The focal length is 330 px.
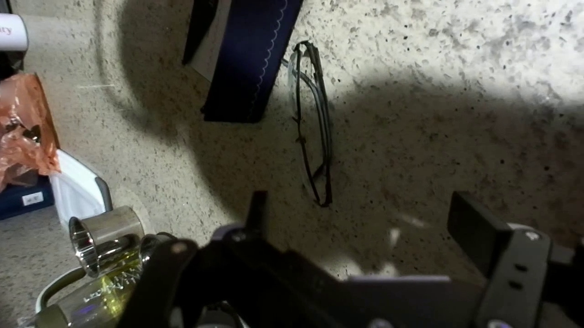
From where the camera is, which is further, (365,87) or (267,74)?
(267,74)

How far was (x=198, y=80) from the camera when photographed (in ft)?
1.266

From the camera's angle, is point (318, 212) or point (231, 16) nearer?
point (231, 16)

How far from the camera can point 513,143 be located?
20.9 centimetres

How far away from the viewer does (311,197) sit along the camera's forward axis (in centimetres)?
32.0

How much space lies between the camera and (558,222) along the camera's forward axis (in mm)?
204

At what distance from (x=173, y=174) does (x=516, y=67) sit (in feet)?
1.371

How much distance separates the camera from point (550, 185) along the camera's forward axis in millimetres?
202

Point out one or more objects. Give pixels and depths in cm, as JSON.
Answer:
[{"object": "crinkled orange plastic bag", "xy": [23, 132], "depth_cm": 70.3}]

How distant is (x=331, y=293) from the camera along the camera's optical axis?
81 millimetres

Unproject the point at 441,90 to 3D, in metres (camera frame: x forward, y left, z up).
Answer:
(0.227, -0.099, 0.050)

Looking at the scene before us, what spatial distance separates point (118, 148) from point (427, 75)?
0.516 m

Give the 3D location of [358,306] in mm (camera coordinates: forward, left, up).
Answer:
(75, -14, -32)

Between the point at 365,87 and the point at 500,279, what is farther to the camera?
the point at 365,87

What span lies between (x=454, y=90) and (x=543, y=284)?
0.164 meters

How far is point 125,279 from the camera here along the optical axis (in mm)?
555

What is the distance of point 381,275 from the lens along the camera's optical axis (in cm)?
29.1
